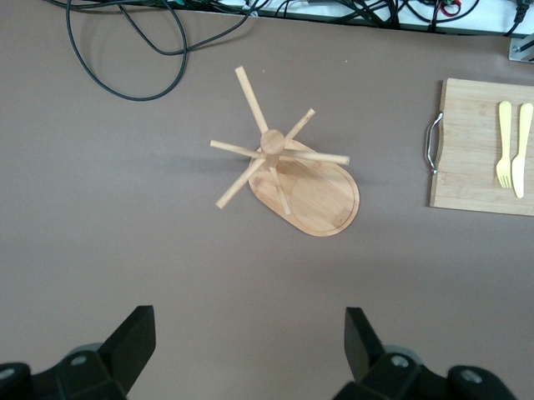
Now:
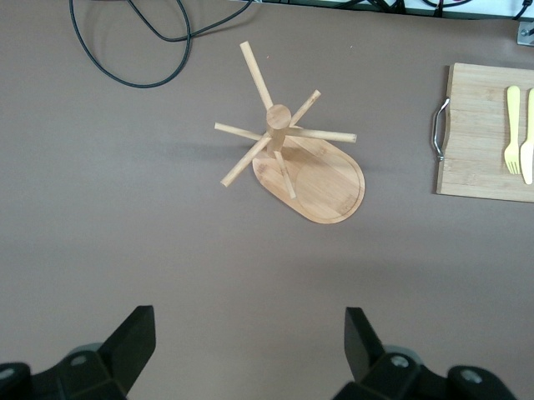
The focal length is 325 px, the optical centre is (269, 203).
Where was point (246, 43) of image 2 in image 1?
[241, 68]
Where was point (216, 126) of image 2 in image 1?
[212, 143]
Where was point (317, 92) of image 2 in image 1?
[311, 111]
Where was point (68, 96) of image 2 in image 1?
[64, 108]
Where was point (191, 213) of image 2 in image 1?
[187, 225]
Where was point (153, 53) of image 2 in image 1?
[149, 67]
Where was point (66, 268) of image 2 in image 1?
[62, 280]
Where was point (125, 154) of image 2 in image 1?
[121, 167]
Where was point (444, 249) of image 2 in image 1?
[437, 261]
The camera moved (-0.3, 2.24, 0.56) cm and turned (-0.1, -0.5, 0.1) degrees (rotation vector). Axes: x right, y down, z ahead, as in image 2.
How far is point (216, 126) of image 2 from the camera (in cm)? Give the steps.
In image 1: (212, 143)
Lens distortion: small
Corrected for the turn = (212, 143) rotated by (0.1, 0.5, -0.1) degrees = (215, 143)
Parallax in y = 143 - 126 = 17 px
Pixels from centre = 143 - 203 = -60 px
Depth = (focal length * move down - pixels from centre * move ahead) / parallax = (325 * 2.24 - (-60) * 0.56) / 17 = (728 - (-33.6)) / 17 = 761.6 / 17 = 44.8 cm
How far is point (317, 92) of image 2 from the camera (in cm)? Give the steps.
In image 1: (311, 111)
Lens distortion: small
Corrected for the turn = (311, 111) rotated by (0.1, 0.5, -0.1) degrees = (314, 110)
Parallax in y = 110 - 92 = 18 px
Pixels from centre = 110 - 203 = -93 px
Depth = (focal length * move down - pixels from centre * move ahead) / parallax = (325 * 2.24 - (-93) * 0.56) / 18 = (728 - (-52.08)) / 18 = 780.08 / 18 = 43.3 cm
